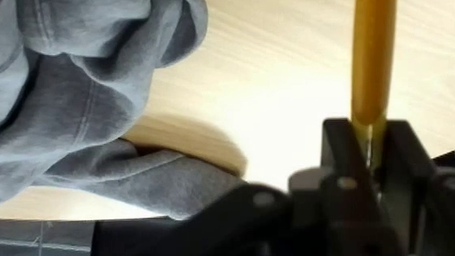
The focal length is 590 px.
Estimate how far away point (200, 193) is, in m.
0.628
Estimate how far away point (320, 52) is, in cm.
48.5
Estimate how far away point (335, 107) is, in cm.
57.6
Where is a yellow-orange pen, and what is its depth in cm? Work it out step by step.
Position in the image: (375, 29)
Endpoints: (353, 27), (395, 29)
Size in the image = √((395 - 353)² + (29 - 27)²) = 42 px
Actual size ≈ 1.1 cm
Depth = focal length · actual size / size in the image = 590 · 1.1 / 42 = 15.5 cm
